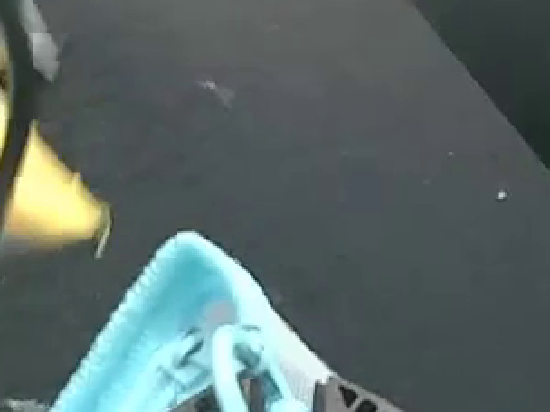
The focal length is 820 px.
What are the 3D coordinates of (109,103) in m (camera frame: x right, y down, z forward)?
(-0.086, -0.053, 0.439)

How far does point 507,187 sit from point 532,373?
0.128m

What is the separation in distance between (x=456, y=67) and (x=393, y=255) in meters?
0.176

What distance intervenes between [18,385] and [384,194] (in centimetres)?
22.1

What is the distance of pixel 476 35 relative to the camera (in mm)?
793

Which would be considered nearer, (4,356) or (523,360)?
(4,356)

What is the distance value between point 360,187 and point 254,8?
14.1 centimetres

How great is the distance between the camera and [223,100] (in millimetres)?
466

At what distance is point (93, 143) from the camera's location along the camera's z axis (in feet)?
1.380

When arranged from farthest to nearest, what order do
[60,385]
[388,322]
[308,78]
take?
[308,78], [388,322], [60,385]

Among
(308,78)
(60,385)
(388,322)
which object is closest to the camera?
(60,385)

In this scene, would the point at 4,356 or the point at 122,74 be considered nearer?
the point at 4,356

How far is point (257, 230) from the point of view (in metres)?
0.420

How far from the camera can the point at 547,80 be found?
0.784 metres

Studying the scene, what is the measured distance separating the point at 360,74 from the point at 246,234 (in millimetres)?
154

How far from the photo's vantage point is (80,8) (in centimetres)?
47.4

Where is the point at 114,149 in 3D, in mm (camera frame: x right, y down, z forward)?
(-80, -28, 423)

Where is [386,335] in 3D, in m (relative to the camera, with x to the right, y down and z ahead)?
(0.056, 0.065, 0.405)

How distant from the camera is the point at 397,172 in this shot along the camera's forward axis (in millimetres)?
476

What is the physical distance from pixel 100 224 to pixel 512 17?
20.19 inches

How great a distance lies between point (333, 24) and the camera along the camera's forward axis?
53.6 cm

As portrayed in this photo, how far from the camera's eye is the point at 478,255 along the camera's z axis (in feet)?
1.498

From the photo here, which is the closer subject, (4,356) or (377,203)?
(4,356)
